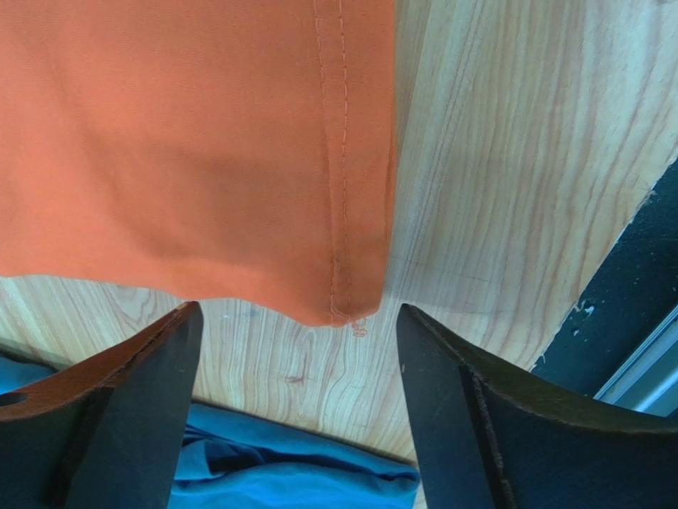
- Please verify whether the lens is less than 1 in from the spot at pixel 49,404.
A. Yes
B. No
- B
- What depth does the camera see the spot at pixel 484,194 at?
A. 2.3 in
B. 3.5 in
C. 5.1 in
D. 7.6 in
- C
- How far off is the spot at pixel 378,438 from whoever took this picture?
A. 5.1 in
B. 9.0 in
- B
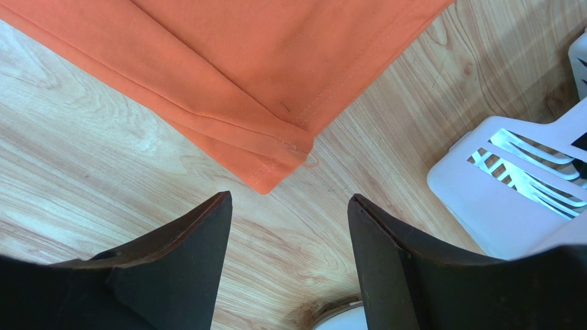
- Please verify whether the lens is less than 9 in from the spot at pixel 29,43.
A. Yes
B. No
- A
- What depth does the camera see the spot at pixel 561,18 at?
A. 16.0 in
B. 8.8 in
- B
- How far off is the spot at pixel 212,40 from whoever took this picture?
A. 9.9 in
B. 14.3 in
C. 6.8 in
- C
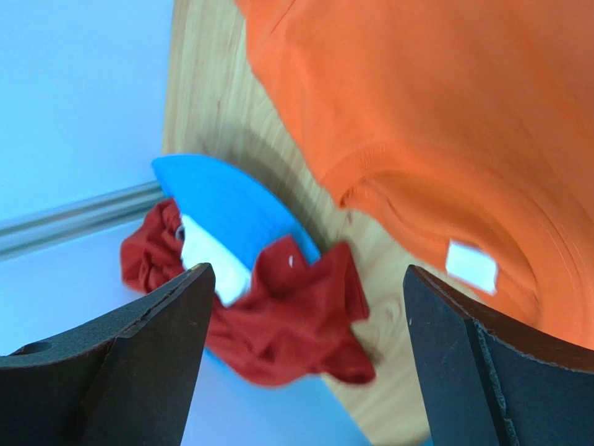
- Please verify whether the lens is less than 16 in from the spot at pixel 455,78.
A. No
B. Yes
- B
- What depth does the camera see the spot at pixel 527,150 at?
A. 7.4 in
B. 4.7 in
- A
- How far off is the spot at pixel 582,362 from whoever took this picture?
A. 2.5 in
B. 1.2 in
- A
